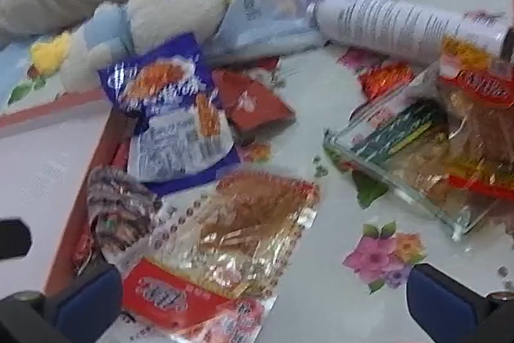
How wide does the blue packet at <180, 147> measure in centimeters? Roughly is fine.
Roughly 9 cm.
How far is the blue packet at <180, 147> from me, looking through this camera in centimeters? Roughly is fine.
That's 44 cm.
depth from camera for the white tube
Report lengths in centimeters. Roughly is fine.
I'd say 45 cm.
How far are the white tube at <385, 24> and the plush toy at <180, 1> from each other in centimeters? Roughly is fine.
That's roughly 22 cm.
